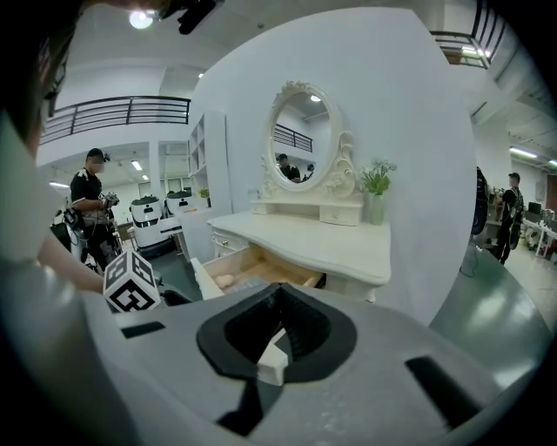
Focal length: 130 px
Quick sanity check: pixel <195, 196> more than 12 feet out from the camera? Answer yes or no.
No.
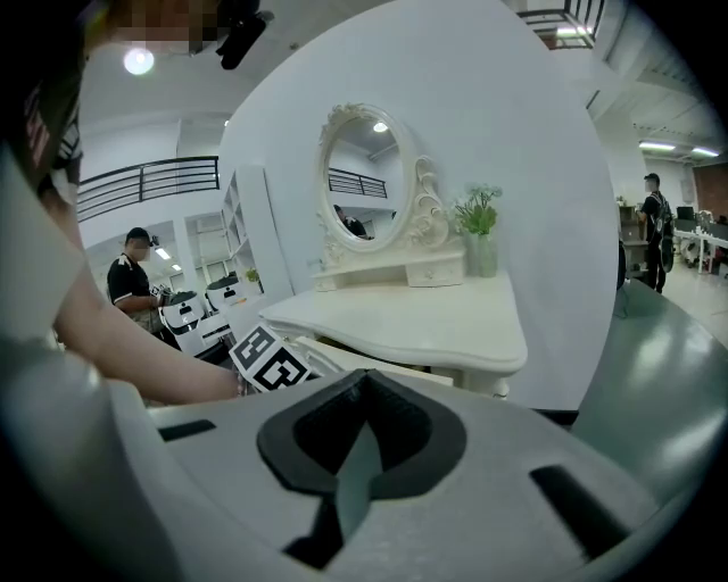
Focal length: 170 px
Quick sanity check: pixel <463, 326> more than 0.65 feet out from the camera? Answer yes or no.
Yes.
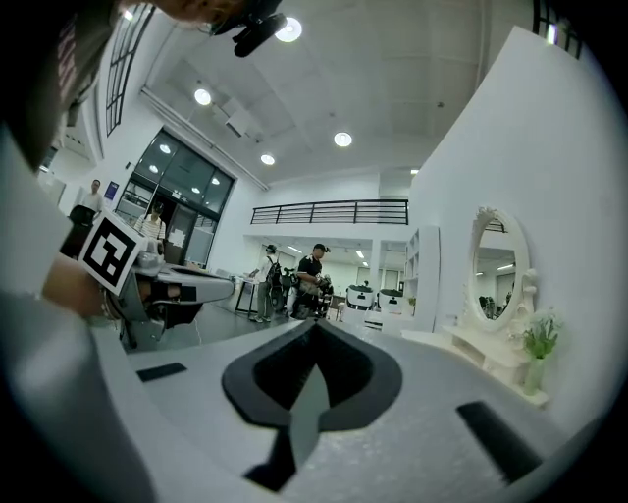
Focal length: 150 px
Quick sanity check: pixel <406, 140> more than 6 feet out from the camera? Answer yes or no.
Yes.
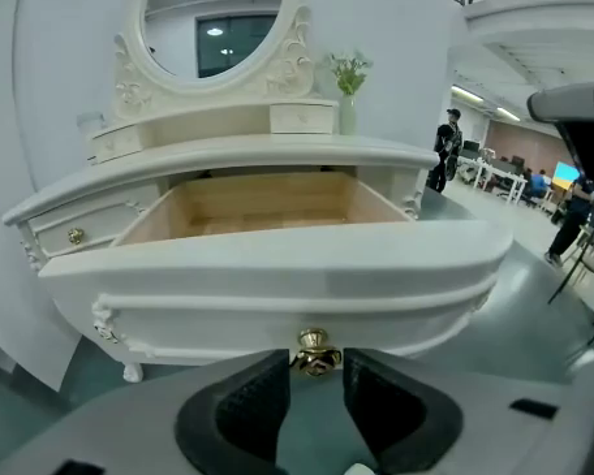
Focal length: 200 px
Quick sanity check: pixel <370, 214> more than 0.42 feet out from the camera? Answer yes or no.
Yes.
